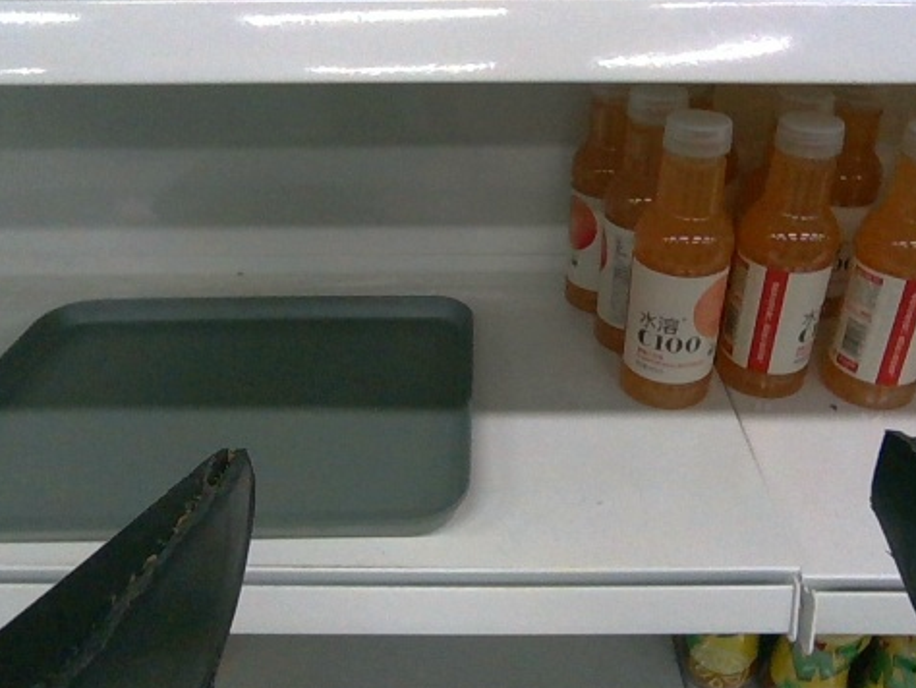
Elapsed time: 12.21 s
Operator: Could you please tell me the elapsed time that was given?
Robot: The elapsed time given is 12.21 s.
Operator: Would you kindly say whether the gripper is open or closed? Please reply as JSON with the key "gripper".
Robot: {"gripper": "open"}
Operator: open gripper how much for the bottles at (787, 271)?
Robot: 0.065 meters
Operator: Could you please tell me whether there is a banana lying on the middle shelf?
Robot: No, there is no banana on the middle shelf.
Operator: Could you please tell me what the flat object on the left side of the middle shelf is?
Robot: A dark grey-green tray
